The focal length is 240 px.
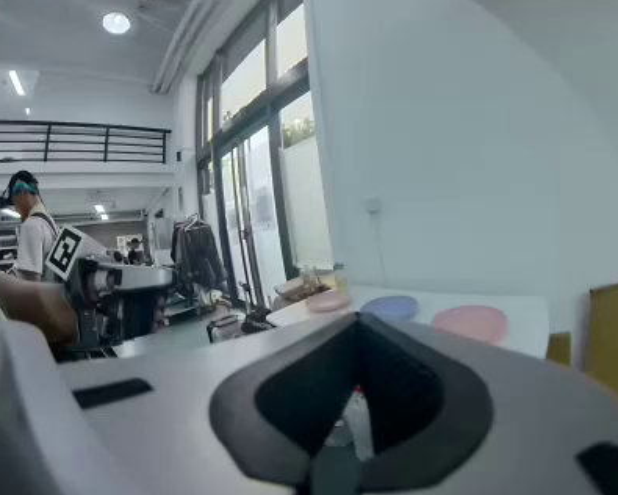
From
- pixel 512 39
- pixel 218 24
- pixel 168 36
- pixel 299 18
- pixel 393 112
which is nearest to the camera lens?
pixel 512 39

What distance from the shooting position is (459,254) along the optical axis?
3.355ft

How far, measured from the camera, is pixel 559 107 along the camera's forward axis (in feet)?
1.70

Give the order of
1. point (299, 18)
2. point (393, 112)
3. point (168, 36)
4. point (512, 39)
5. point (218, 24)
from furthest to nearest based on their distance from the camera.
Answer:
point (168, 36), point (218, 24), point (299, 18), point (393, 112), point (512, 39)

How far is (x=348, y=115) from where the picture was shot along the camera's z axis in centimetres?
134.2

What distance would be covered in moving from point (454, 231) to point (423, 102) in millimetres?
698

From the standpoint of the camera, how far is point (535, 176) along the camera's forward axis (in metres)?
0.68

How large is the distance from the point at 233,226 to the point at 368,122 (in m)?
2.64

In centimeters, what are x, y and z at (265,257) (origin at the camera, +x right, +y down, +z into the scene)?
(-52.8, 12.7, 293.8)

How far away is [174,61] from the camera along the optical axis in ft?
12.11

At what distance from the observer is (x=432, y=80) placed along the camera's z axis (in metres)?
0.90

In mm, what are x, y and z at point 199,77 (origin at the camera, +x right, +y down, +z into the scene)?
(-2455, -3328, 4048)

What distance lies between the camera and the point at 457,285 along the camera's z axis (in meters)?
1.06

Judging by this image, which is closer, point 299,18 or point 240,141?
point 299,18

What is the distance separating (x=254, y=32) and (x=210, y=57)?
154.9 cm

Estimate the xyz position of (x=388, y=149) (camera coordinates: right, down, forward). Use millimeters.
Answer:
(437, -542, 1186)

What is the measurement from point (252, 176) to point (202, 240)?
1.39m

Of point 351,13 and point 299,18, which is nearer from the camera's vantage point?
point 351,13

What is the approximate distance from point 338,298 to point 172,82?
590.6 cm

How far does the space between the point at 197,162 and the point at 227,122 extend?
58.23 inches

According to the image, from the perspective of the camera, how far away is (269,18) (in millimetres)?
2225

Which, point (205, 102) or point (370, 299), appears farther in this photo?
point (205, 102)

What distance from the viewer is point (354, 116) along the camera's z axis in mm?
1308
